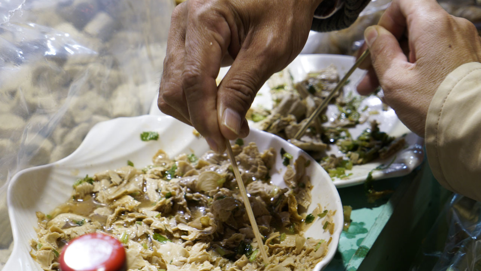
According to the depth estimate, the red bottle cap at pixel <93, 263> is 292 millimetres from the camera.
